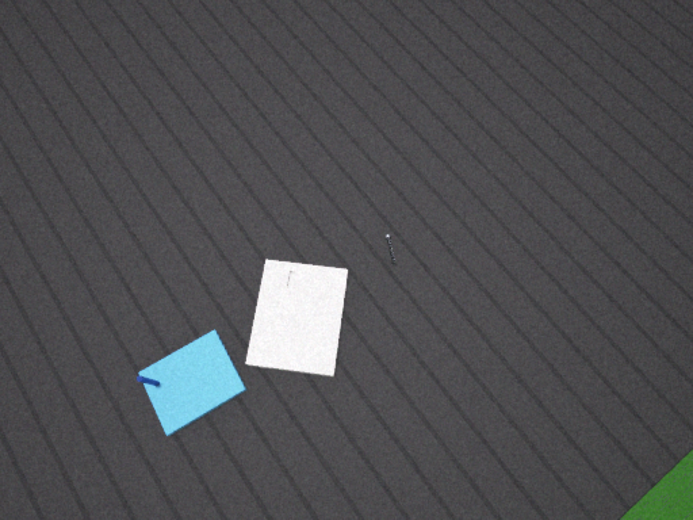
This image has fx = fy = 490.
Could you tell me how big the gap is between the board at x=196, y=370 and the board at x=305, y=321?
1.0 cm.

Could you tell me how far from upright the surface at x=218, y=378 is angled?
90°.

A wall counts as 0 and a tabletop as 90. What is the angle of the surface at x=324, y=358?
90°.

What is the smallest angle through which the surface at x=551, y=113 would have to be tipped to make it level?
0°.

